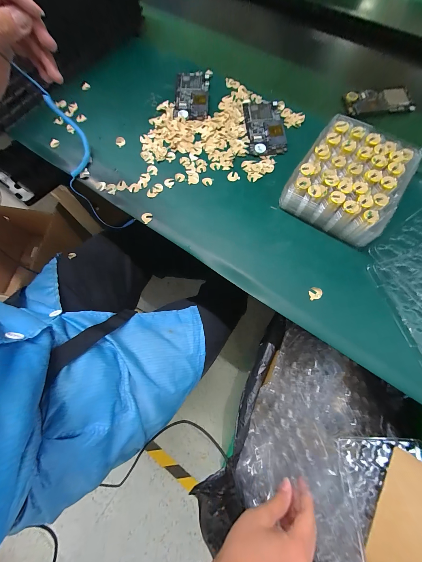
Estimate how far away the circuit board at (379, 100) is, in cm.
40.4
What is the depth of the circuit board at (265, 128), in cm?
39.1
